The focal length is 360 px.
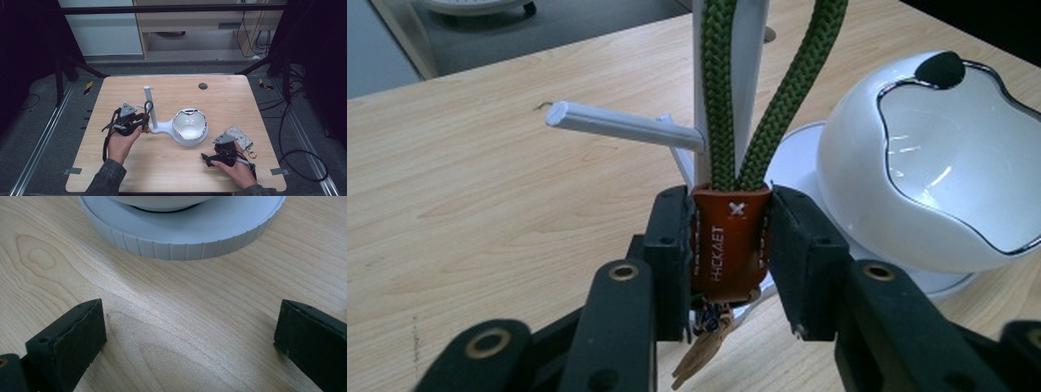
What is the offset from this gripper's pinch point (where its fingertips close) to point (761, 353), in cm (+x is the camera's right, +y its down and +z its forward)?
(3.1, 8.6, 9.7)

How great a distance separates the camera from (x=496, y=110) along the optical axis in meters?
0.341

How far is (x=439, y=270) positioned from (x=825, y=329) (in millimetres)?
255

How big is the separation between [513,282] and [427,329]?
52mm

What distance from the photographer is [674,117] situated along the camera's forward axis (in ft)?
1.117

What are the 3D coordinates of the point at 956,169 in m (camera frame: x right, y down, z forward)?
(0.180, -0.019, 0.242)

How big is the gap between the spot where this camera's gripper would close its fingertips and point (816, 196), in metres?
0.176

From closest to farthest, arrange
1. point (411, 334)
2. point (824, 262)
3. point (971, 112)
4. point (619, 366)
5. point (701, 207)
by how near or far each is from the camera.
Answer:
point (619, 366) → point (824, 262) → point (701, 207) → point (411, 334) → point (971, 112)

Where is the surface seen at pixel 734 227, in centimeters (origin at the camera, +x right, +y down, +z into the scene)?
(1.1, 0.8, 9.5)

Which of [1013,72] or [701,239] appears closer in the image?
[701,239]

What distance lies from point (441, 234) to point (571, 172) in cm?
10.2

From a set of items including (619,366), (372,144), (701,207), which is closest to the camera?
(619,366)

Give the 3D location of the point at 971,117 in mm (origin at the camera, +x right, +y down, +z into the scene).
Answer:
(186, -54, 237)

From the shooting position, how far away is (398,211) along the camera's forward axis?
0.870 feet

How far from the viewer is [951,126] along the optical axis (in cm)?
24.4

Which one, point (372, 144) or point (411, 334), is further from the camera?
point (372, 144)

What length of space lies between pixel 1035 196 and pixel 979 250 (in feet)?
0.221

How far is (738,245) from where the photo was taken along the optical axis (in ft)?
0.314

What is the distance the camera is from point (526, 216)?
266 millimetres

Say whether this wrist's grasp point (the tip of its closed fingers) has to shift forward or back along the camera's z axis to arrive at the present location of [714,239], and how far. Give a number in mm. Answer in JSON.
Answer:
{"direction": "back", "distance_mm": 18}

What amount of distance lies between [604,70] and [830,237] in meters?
0.367

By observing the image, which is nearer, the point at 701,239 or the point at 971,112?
the point at 701,239

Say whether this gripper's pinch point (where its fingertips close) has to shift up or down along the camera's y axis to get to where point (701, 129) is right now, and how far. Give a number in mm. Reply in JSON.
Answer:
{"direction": "up", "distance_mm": 26}

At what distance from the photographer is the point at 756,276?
100 mm

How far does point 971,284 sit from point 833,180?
0.131 m

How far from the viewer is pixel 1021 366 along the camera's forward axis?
0.056m

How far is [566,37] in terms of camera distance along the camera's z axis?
1.559 m
